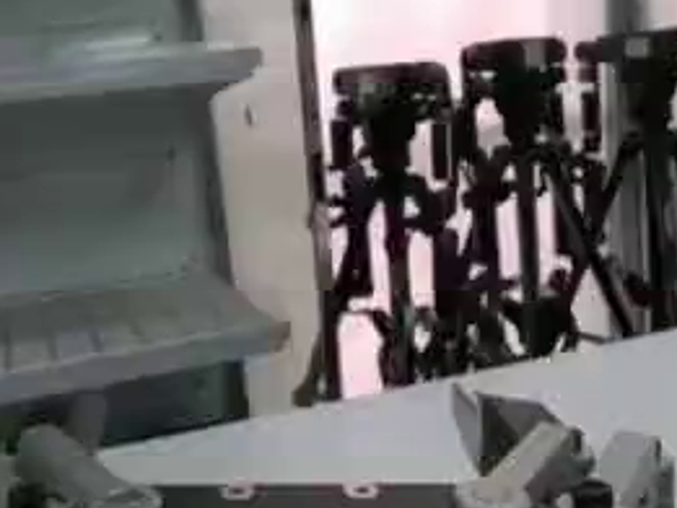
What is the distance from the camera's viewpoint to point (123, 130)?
54.28 inches

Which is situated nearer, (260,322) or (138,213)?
(260,322)

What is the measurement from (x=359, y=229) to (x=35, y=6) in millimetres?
645

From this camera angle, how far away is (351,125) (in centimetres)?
138.5

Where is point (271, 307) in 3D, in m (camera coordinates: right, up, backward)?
(-0.120, -0.090, -1.478)

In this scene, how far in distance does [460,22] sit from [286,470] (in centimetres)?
147.6

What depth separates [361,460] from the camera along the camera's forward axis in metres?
0.590

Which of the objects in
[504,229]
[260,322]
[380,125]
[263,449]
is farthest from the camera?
[504,229]

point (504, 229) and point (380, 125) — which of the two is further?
point (504, 229)

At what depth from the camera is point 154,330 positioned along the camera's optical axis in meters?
1.158

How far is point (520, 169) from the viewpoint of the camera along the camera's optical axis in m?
1.482

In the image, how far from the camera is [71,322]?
1219mm

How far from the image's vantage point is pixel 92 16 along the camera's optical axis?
1369 mm

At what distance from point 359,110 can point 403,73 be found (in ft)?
0.387

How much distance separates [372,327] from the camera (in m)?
1.498

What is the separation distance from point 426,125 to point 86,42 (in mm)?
570

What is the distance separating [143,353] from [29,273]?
1.240ft

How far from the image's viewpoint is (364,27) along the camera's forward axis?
5.772 feet

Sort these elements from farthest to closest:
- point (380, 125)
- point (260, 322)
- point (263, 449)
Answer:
1. point (380, 125)
2. point (260, 322)
3. point (263, 449)

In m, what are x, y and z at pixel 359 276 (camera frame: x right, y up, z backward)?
(0.029, -0.035, -1.461)

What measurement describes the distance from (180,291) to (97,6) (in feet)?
1.629

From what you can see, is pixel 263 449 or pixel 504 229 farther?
pixel 504 229

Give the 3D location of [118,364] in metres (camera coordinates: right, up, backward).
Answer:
(-0.281, -0.139, -1.070)
